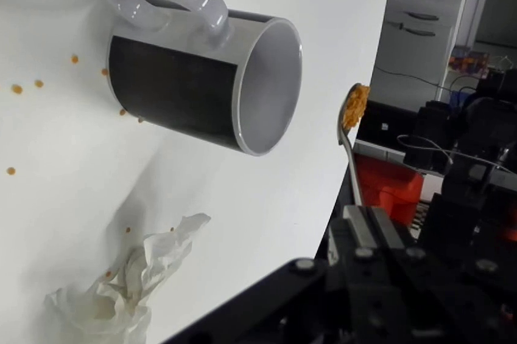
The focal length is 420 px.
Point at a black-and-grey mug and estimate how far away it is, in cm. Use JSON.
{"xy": [206, 59], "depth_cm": 23.3}
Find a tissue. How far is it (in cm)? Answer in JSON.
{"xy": [101, 315], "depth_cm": 30.6}
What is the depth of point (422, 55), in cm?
245.1
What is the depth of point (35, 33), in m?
0.218
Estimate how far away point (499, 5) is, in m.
2.436
